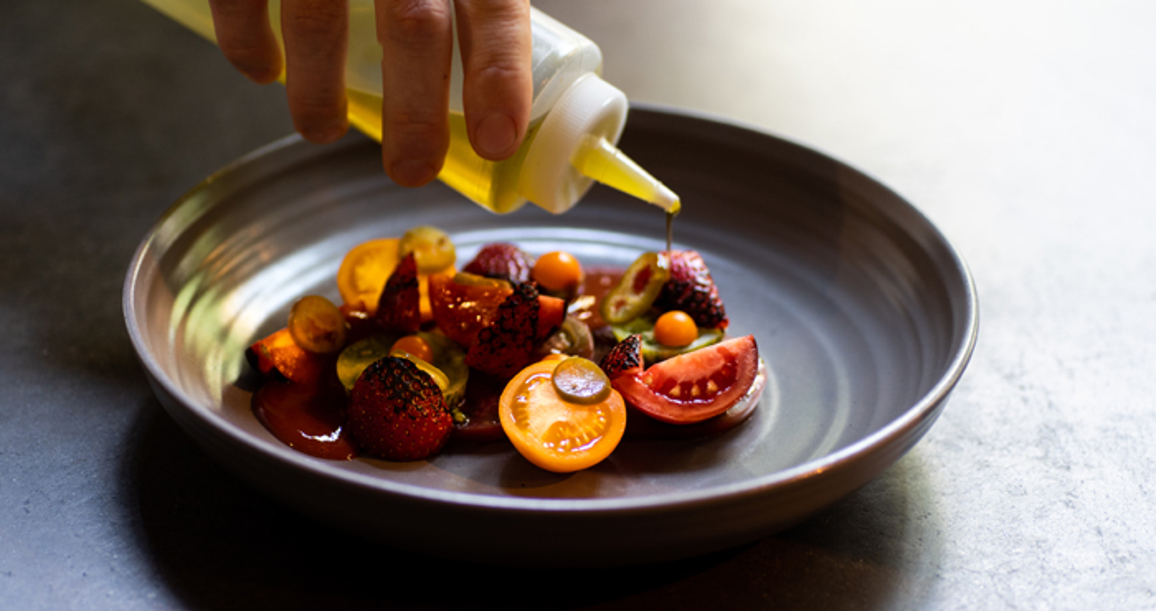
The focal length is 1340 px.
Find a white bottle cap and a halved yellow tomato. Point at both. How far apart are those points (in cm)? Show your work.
White bottle cap: pixel (567, 139), depth ≈ 36.9 cm
Halved yellow tomato: pixel (559, 421), depth ≈ 35.9 cm
Difference in the image plane ≈ 7.7 cm
Depth difference = 36.9 - 35.9 = 1.0 cm
Straight-line distance = √(difference in the image plane² + depth difference²) = √(7.7² + 1.0²) = 7.8 cm
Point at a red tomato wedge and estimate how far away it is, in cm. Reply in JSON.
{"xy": [694, 382], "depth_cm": 38.0}
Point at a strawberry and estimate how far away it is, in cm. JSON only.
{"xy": [398, 412], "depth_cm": 35.2}
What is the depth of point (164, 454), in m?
0.37
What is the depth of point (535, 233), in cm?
47.9
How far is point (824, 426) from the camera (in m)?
0.38
